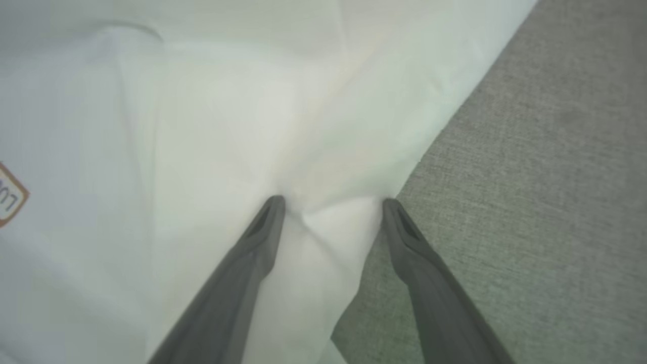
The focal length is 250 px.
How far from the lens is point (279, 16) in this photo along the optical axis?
0.113 m

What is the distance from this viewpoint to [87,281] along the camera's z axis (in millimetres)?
103

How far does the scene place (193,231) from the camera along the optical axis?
10.3 cm

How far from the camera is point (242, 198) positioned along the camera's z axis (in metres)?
0.104

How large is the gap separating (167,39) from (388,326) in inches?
6.29

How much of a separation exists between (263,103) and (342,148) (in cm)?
4.1

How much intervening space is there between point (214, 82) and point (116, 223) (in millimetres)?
76

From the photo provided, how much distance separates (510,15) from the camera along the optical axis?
4.47 inches

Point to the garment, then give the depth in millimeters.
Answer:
[201, 126], 109 millimeters

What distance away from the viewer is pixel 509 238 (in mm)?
100

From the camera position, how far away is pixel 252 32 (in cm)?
11.3

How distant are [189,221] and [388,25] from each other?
0.402ft

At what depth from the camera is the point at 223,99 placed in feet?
0.363

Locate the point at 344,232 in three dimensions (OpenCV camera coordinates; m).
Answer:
(0.008, 0.020, 0.097)

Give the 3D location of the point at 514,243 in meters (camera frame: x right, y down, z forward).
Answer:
(0.077, 0.025, 0.099)
